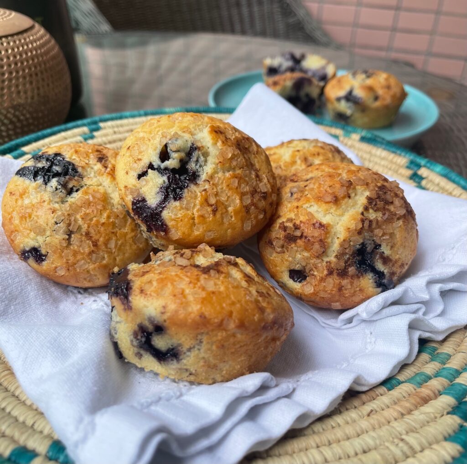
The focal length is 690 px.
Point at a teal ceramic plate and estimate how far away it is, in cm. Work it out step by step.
Location: (395, 133)
Edge pixels: (212, 88), (436, 120)
Apparent span = √((436 - 212)² + (120 - 88)²) = 226 px
Actual span ≈ 17.4 cm
Distance from the camera = focal length × actual span / apparent span = 690 × 17.4 / 226 = 53.1 cm
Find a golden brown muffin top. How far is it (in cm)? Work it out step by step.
Location: (199, 292)
Edge pixels: (111, 283), (288, 305)
Apparent span = √((288 - 111)² + (305 - 283)²) = 178 px
Actual span ≈ 6.6 cm
Distance from the camera = focal length × actual span / apparent span = 690 × 6.6 / 178 = 25.6 cm
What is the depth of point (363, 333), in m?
0.295
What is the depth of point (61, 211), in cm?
28.9
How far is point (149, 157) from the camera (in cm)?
28.6
